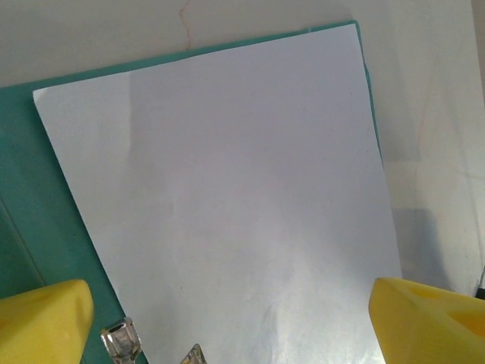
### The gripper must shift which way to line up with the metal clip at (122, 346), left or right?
left

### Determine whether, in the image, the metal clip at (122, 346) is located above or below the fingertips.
below

